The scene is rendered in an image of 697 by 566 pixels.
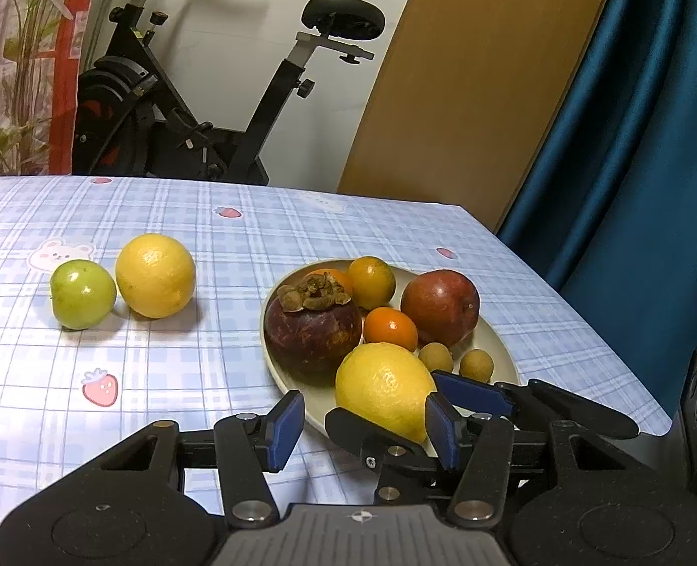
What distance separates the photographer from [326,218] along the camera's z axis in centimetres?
44.9

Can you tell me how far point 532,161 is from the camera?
617 mm

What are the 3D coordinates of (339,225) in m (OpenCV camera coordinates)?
(-0.011, -0.068, 0.442)

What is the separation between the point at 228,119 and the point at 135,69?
1.377 feet

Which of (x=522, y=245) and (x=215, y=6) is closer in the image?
(x=522, y=245)

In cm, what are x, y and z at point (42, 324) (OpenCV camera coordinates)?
(-21.4, 2.5, 19.6)

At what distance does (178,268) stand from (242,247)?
12.1cm

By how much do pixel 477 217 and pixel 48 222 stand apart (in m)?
0.688

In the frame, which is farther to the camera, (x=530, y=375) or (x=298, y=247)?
(x=298, y=247)

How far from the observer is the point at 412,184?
0.674 meters

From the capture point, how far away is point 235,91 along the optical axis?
1175 millimetres

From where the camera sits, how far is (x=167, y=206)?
36.9 centimetres

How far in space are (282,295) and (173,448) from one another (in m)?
0.143

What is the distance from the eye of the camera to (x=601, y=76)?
48.7 centimetres

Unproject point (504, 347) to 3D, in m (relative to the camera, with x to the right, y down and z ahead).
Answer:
(0.130, 0.052, 0.290)

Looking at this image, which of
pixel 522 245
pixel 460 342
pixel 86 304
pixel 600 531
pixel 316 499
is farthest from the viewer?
pixel 522 245

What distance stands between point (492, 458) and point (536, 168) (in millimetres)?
675

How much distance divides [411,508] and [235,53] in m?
1.407

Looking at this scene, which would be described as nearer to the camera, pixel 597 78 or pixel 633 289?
pixel 633 289

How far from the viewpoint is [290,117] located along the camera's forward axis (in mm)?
1215

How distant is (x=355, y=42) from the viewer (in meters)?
0.982

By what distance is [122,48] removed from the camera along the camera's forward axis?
83.7cm

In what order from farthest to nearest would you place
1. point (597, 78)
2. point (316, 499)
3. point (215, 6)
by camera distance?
point (215, 6) → point (597, 78) → point (316, 499)
